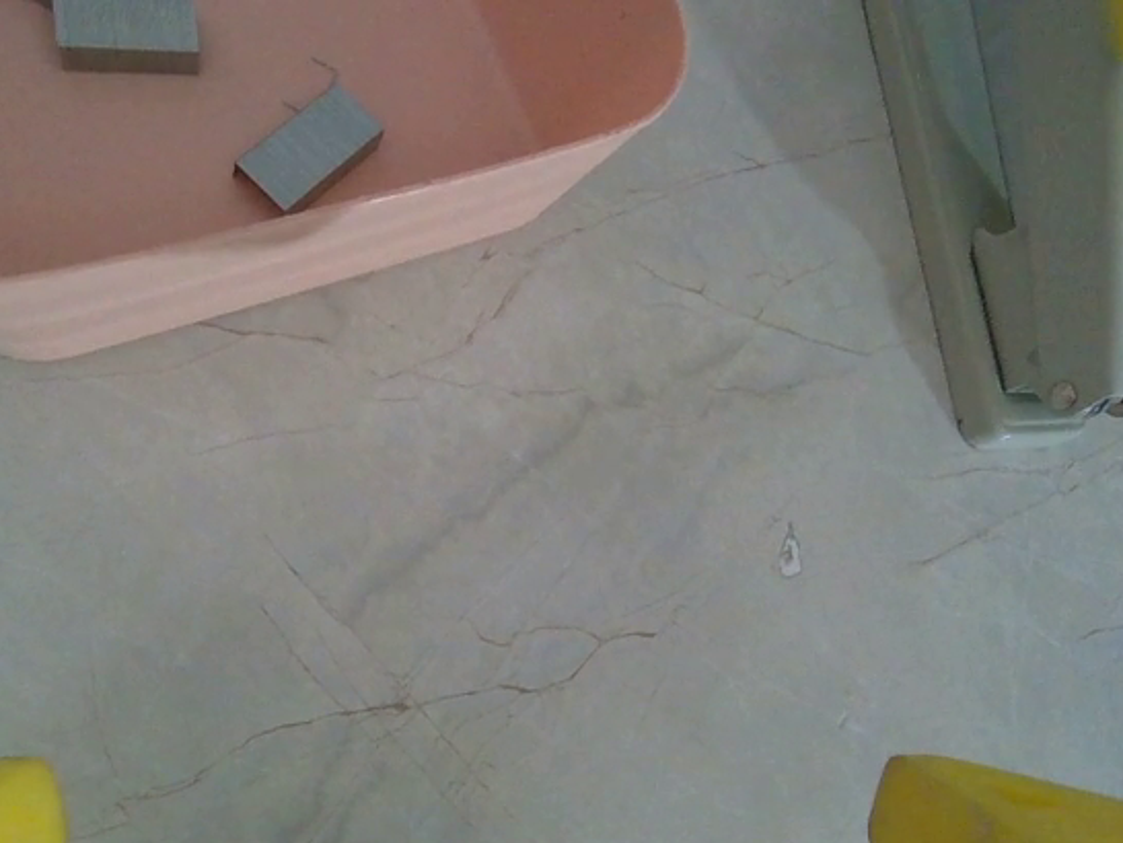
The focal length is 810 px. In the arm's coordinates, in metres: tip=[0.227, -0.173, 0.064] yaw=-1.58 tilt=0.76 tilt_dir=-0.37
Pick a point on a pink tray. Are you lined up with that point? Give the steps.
Pink tray: at (68, 214)
Where the gripper would land if lowered straight down: (375, 769)
Offset right in the image ≈ -0.057 m
Offset up in the image ≈ 0.092 m
Image right, in the arm's axes = (cos(yaw), sin(yaw)) = (cos(-1.58), sin(-1.58)) = (-0.009, -1.000)
Image up, in the arm's axes = (-sin(yaw), cos(yaw)) = (1.000, -0.009)
Move = offset right × image right + offset up × image up = -0.057 × (-0.009, -1.000) + 0.092 × (1.000, -0.009) = (0.093, 0.056) m
Goal = tip + move = (0.227, -0.173) + (0.093, 0.056) = (0.320, -0.117) m
Length of the move = √(0.093² + 0.056²) = 0.109 m
Lined up (within 0.02 m)? 0.109 ≥ 0.02, so no
